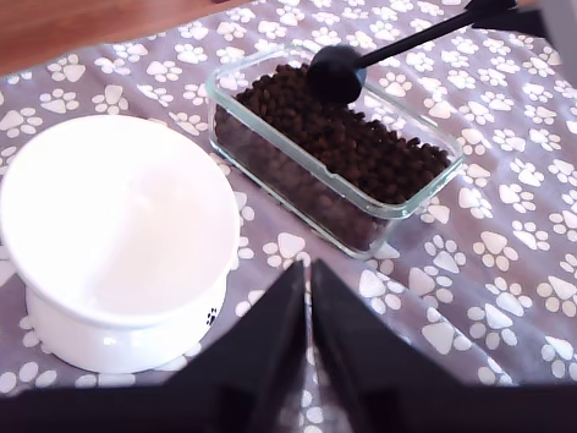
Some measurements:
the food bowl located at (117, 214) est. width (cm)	12.5
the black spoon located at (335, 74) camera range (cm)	42.5
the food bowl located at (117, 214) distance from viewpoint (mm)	339
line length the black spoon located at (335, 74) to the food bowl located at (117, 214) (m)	0.192
